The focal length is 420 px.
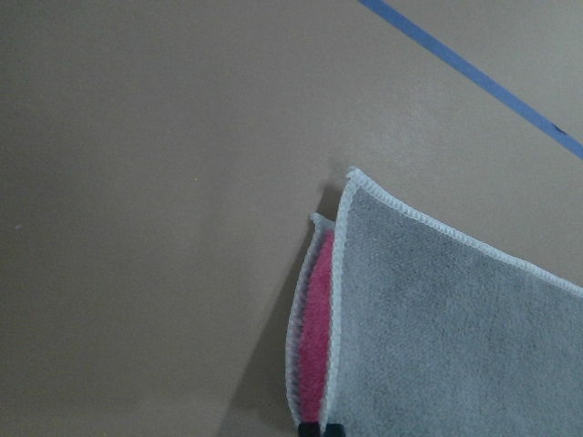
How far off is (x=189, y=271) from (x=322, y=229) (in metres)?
0.065

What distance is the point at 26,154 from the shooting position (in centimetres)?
16.3

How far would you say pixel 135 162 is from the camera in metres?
0.177

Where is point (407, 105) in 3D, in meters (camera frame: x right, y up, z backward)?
(0.064, 0.063, -0.233)

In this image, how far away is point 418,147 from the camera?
23.1 cm

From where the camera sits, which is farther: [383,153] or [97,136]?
[383,153]

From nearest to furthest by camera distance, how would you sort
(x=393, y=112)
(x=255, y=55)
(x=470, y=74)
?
(x=255, y=55) < (x=393, y=112) < (x=470, y=74)

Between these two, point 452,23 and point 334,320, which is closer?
point 334,320

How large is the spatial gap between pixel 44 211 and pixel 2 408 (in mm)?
72

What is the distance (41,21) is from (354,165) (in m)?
0.151

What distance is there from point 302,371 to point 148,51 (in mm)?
156

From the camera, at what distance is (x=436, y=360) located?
20.8 centimetres

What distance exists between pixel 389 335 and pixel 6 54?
0.658 ft

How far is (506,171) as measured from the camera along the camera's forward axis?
0.825 feet

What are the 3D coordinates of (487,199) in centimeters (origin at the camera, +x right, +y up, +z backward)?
(11.3, 1.2, -24.3)

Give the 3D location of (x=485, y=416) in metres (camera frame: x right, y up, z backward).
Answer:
(0.098, -0.099, -0.213)

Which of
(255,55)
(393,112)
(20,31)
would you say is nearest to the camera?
(20,31)

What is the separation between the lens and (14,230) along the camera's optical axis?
158 millimetres

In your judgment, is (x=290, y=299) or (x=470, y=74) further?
(x=470, y=74)

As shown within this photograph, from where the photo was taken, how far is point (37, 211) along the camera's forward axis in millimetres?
161

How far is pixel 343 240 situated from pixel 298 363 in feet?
0.194

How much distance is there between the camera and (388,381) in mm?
193

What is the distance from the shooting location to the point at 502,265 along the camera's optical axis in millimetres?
234
